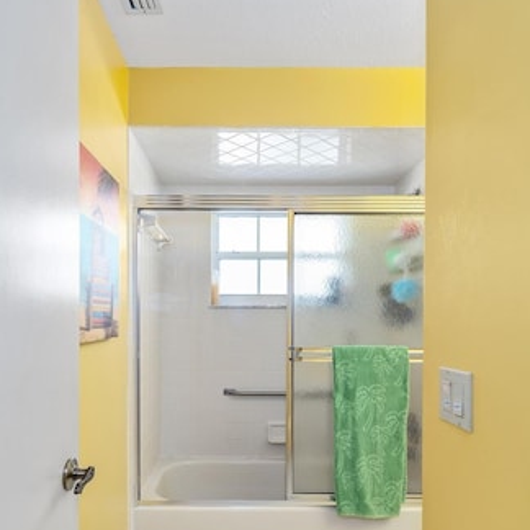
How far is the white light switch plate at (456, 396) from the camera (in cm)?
102.0
